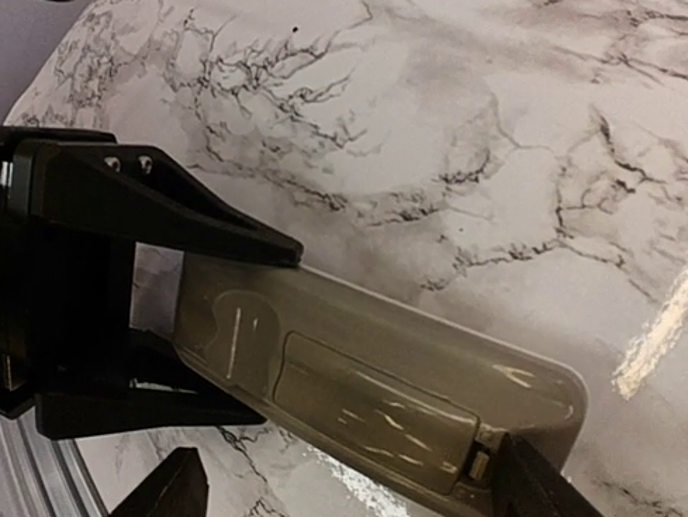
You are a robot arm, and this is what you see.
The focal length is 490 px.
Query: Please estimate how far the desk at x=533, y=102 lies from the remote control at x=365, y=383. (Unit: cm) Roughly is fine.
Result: ~11 cm
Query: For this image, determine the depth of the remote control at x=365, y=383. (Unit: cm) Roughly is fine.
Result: ~12 cm
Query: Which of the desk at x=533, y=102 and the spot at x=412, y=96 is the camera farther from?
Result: the spot at x=412, y=96
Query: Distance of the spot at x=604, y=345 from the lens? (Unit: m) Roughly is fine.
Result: ~0.12 m
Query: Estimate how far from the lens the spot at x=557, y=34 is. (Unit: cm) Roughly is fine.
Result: ~16 cm
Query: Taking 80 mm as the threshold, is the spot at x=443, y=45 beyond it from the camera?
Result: yes
